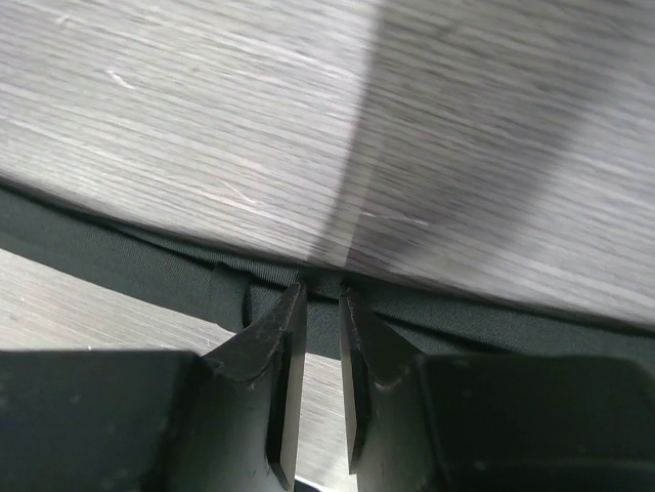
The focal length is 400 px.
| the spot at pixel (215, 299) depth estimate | 174 millimetres |
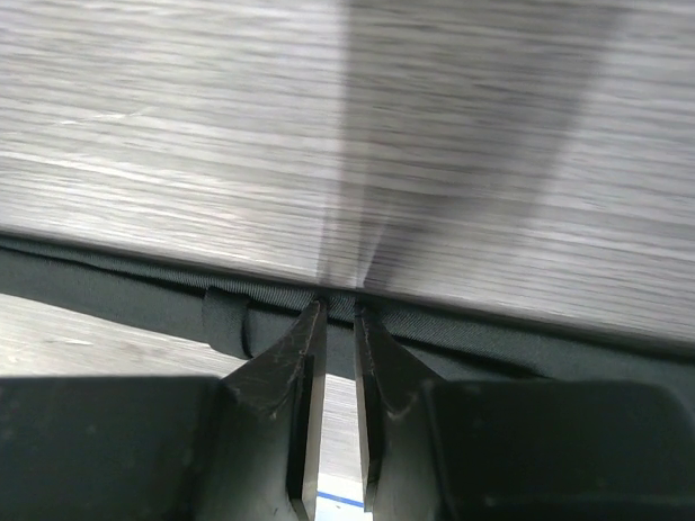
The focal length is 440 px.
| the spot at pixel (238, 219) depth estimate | 129 millimetres |
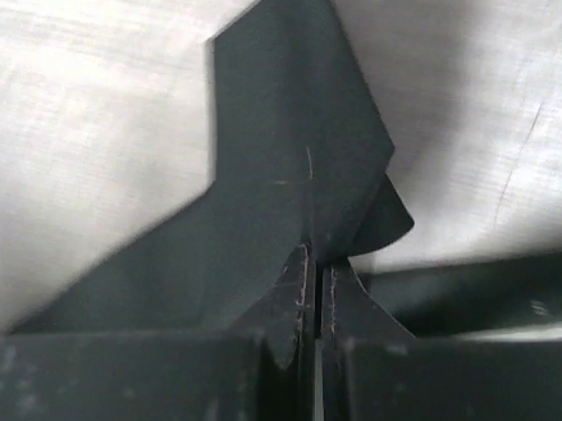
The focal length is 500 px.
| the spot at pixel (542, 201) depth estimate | 143 millimetres |
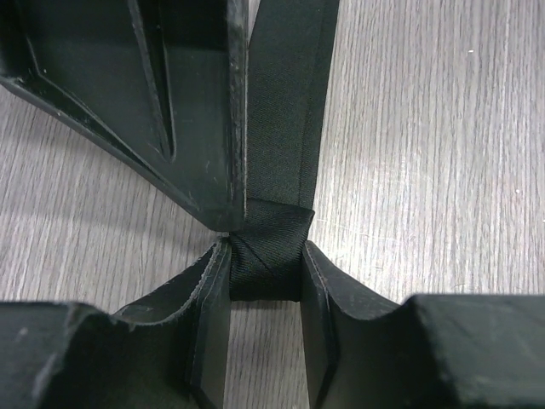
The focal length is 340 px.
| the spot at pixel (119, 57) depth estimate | 88 millimetres |
